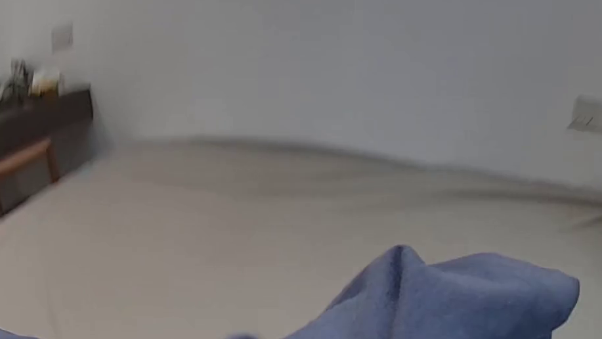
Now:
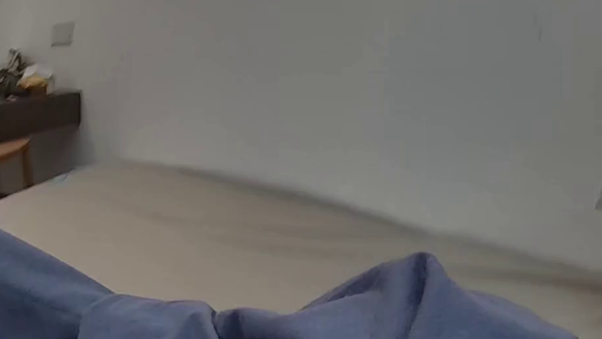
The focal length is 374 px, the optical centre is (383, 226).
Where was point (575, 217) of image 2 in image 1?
[551, 139]
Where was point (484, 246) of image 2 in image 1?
[471, 172]
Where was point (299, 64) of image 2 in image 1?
[290, 32]
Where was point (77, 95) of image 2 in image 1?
[87, 91]
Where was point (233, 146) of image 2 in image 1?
[240, 112]
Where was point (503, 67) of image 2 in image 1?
[470, 13]
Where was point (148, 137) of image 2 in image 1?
[160, 116]
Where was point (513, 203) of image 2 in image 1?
[493, 131]
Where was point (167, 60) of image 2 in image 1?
[168, 45]
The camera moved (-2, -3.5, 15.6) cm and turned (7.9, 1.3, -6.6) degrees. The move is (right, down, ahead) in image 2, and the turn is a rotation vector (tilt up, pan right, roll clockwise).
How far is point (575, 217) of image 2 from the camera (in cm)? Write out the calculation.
In image 1: (551, 139)
Lens distortion: too large to triangulate
Depth by eye ≈ 101.1 cm
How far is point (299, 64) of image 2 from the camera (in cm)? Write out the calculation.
In image 1: (290, 32)
Lens distortion: too large to triangulate
Depth by eye ≈ 99.5 cm
